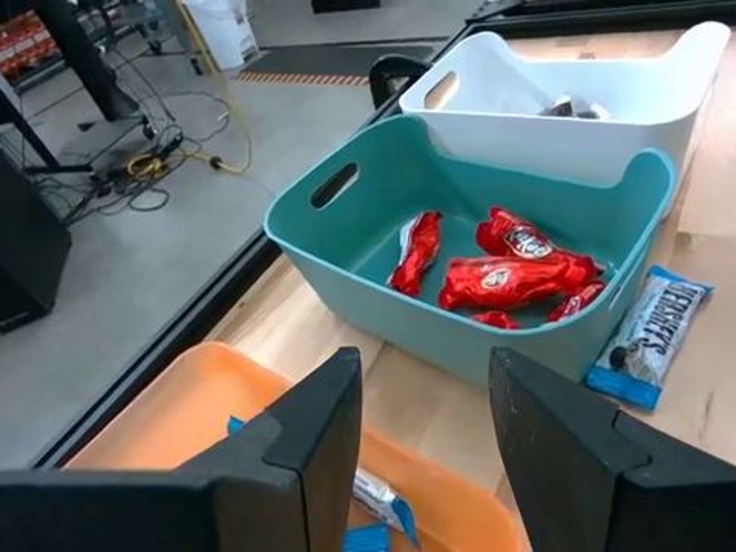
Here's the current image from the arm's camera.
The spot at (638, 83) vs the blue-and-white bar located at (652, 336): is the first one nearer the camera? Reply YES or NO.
NO.

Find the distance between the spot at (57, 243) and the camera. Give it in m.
2.278 meters.

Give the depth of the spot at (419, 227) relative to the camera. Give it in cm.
34.4 centimeters.

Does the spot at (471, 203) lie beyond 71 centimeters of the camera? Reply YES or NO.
NO.

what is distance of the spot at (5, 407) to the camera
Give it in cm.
169.2 centimeters.

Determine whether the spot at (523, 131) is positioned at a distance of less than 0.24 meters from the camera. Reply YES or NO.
NO.

